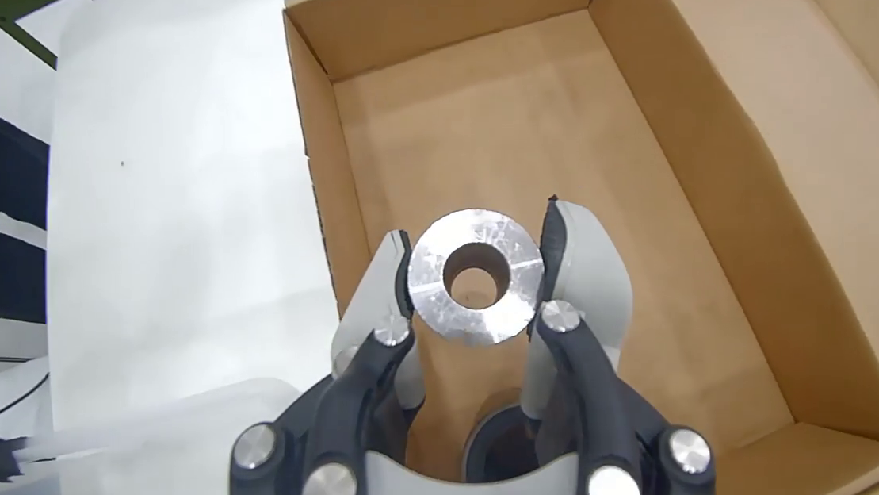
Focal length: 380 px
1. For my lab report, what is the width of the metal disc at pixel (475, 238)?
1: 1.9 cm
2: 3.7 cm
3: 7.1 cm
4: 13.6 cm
2
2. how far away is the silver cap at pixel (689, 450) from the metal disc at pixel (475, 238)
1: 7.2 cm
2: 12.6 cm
1
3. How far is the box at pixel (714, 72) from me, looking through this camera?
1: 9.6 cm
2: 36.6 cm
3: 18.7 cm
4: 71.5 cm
3
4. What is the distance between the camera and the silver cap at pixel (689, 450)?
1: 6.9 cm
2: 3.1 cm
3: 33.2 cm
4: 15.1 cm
1
